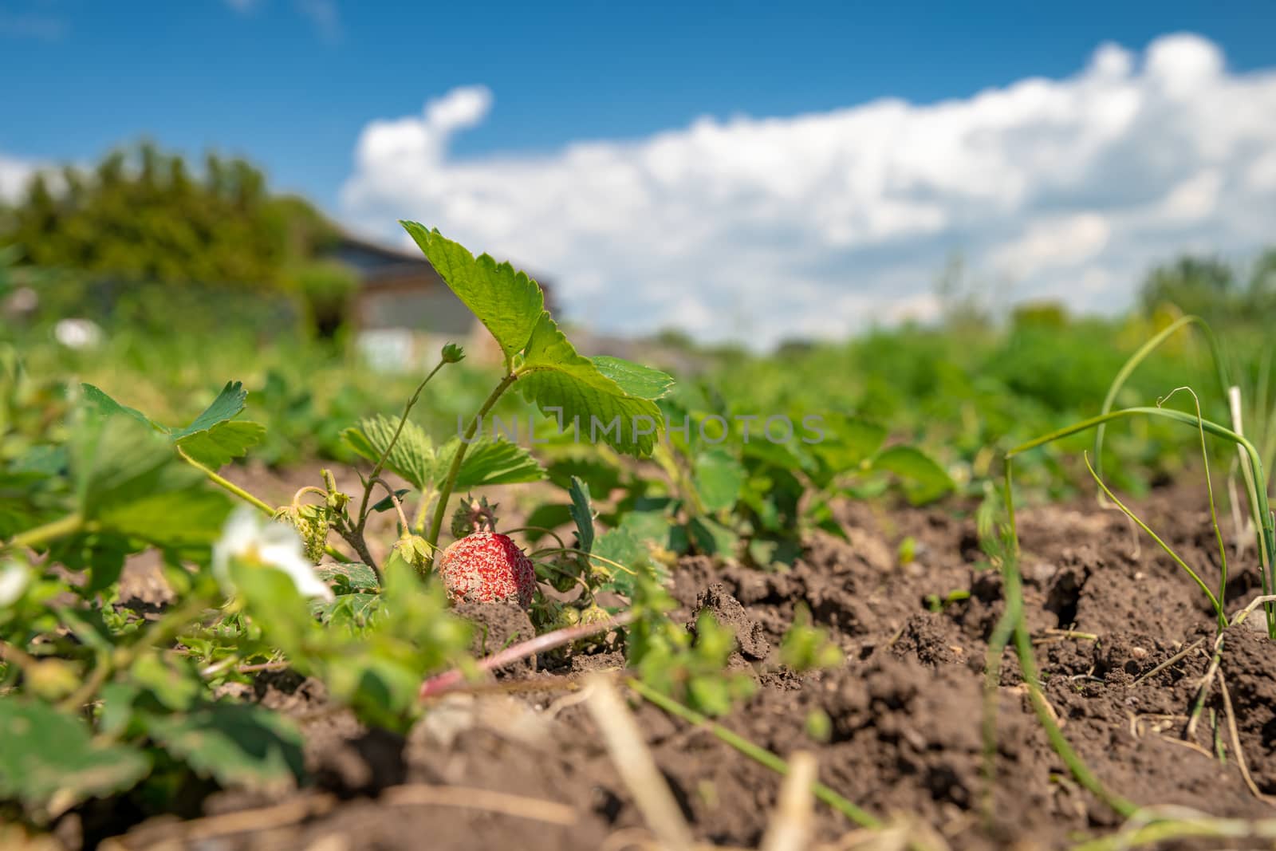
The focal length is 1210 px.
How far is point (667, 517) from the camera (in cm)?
47.3
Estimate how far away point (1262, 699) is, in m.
0.302
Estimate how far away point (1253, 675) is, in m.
0.306
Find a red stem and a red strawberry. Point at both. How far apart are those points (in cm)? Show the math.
Red stem: pixel (521, 652), depth ≈ 27.6 cm
Red strawberry: pixel (488, 569), depth ≈ 32.6 cm
Difference across the image ≈ 1.9 cm
Depth difference = 32.6 - 27.6 = 5.0 cm
Total distance = √(difference across the image² + depth difference²) = √(1.9² + 5.0²) = 5.3 cm
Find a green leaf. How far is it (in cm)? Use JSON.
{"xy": [202, 430], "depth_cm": 32.3}
